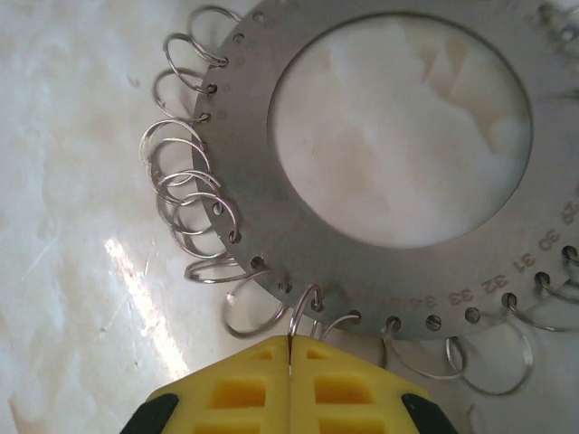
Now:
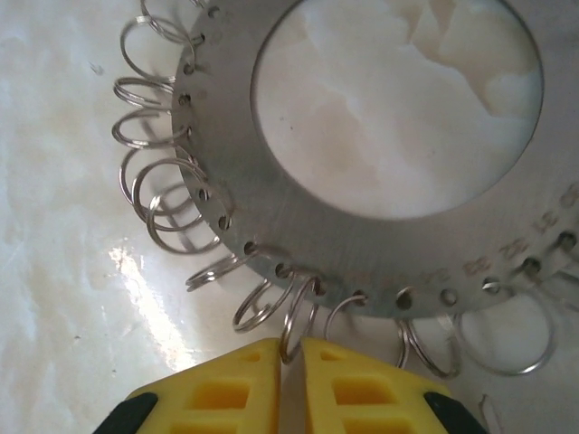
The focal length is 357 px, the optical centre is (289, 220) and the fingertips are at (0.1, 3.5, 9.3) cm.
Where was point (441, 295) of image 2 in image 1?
[427, 320]
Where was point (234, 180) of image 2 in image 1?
[247, 197]
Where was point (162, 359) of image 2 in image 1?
[180, 355]
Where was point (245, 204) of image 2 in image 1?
[255, 221]
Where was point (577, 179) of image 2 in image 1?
[555, 226]
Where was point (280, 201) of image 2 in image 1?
[288, 220]
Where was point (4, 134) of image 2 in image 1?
[43, 134]
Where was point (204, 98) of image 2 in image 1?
[223, 117]
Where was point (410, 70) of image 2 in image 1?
[423, 108]
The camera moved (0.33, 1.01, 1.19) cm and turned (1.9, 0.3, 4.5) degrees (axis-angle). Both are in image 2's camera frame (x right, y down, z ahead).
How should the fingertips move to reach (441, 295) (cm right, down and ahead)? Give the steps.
Match in image 1: (427, 320)
Lens distortion: small
With the camera's turn undone = (427, 320) rotated by (-1.9, -0.3, -4.5) degrees = (434, 321)
Shift in y = 321 − 295 = 26 px
Pixels from centre = 321 − 220 = 101 px
Depth = (focal length × move down − pixels from centre × move ahead) / shift = (357 × 1.01 − 101 × 1.19) / 26 = (360.57 − 120.19) / 26 = 240.38 / 26 = 9.2 cm
Right of the camera = (x − centre x) × depth / focal length = (441 − 289) × 9.2 / 357 = 3.9 cm
Down from the camera = (y − centre y) × depth / focal length = (295 − 220) × 9.2 / 357 = 1.9 cm
From the fingertips = (right, down, depth) − fingertips = (3.9, 1.9, 9.2) − (0.1, 3.5, 9.3) = (3.8, -1.6, -0.1) cm
Would closing now pinch that exact spot? maybe
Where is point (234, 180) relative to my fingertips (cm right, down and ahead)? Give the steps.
Match in image 1: (247, 197)
Lens distortion: small
With the camera's turn undone = (247, 197) rotated by (-1.9, -0.3, -4.5) degrees = (244, 212)
Shift in y = 212 − 180 = 32 px
Pixels from centre = 212 − 220 = -8 px
Depth = (focal length × move down − pixels from centre × move ahead) / shift = (357 × 1.01 − (-8) × 1.19) / 32 = (360.57 − (-9.52)) / 32 = 370.09 / 32 = 11.6 cm
Right of the camera = (x − centre x) × depth / focal length = (234 − 289) × 11.6 / 357 = -1.8 cm
Down from the camera = (y − centre y) × depth / focal length = (180 − 220) × 11.6 / 357 = -1.3 cm
From the fingertips = (right, down, depth) − fingertips = (-1.8, -1.3, 11.6) − (0.1, 3.5, 9.3) = (-1.9, -4.8, 2.3) cm
Would closing now pinch that exact spot? no
